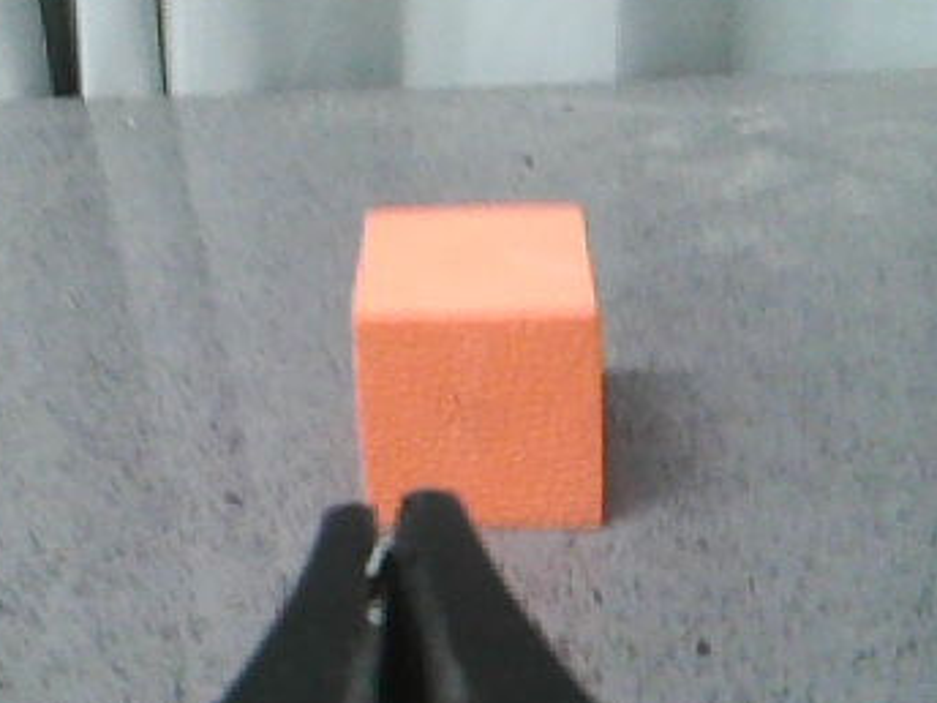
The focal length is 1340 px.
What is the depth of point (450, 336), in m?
0.316
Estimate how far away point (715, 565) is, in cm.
31.9
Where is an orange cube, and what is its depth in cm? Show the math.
Location: (478, 311)
Edge pixels: (358, 366), (603, 366)
Span in the image = 603 - 358 = 245 px
Real span ≈ 5.8 cm
Depth = focal length * real span / span in the image = 1340 * 5.8 / 245 = 31.7 cm
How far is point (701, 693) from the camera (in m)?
0.280
